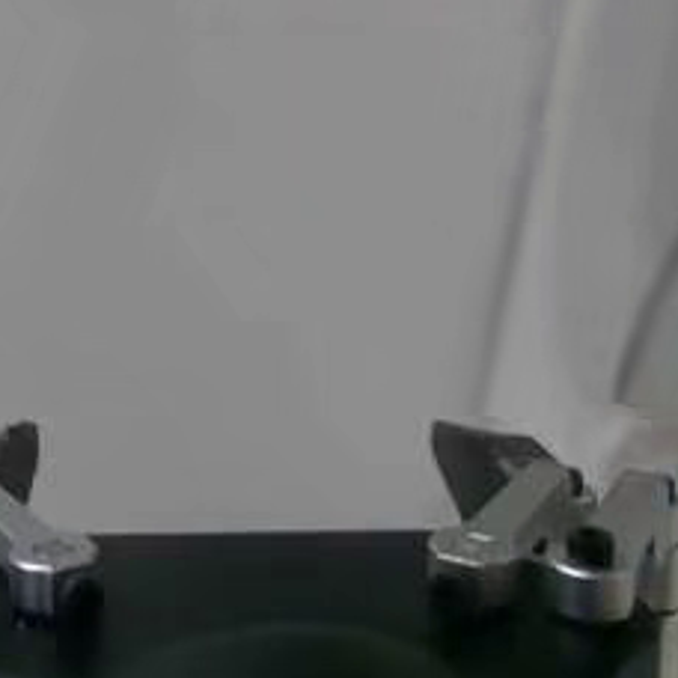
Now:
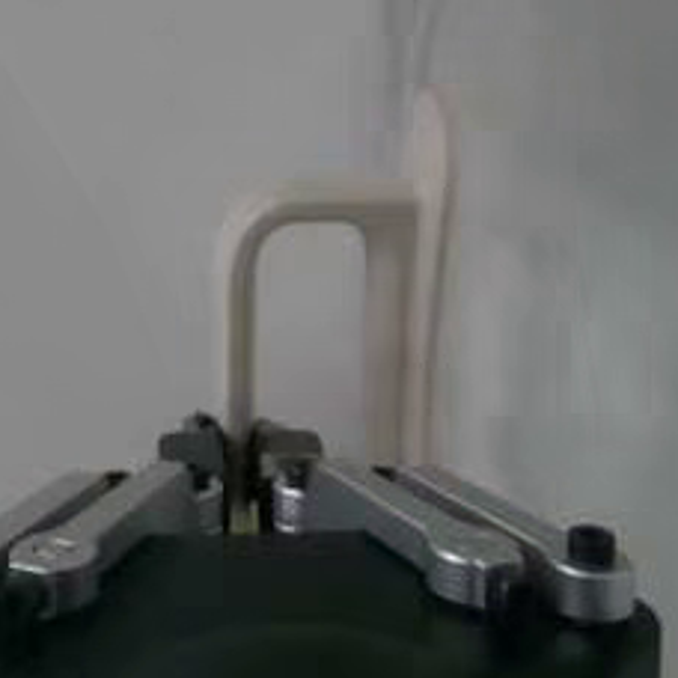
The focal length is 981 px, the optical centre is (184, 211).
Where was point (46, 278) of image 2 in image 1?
[171, 408]
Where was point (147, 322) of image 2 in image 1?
[246, 467]
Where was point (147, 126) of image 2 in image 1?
[287, 303]
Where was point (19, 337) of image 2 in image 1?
[135, 453]
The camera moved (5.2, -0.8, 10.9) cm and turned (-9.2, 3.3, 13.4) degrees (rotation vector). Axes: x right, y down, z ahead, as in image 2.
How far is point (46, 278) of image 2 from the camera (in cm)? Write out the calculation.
Same point in image 1: (171, 408)
Lens distortion: small
Corrected for the turn = (171, 408) rotated by (9.2, -3.3, -13.4) degrees = (143, 254)
Parallax in x = 143 - 46 = 97 px
Pixels from centre = 143 - 184 = -41 px
Depth = (focal length * move right - pixels from centre * move ahead) / parallax = (981 * 5.2 - (-41) * 10.9) / 97 = (5101.2 - (-446.9)) / 97 = 5548.1 / 97 = 57.2 cm
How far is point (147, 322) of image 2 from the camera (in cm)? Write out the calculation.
Same point in image 1: (246, 467)
Lens distortion: small
Corrected for the turn = (246, 467) rotated by (9.2, -3.3, -13.4) degrees = (227, 291)
Parallax in x = 227 - 147 = 80 px
Pixels from centre = 227 - 184 = 43 px
Depth = (focal length * move right - pixels from centre * move ahead) / parallax = (981 * 5.2 - 43 * 10.9) / 80 = (5101.2 - 468.7) / 80 = 4632.5 / 80 = 57.9 cm
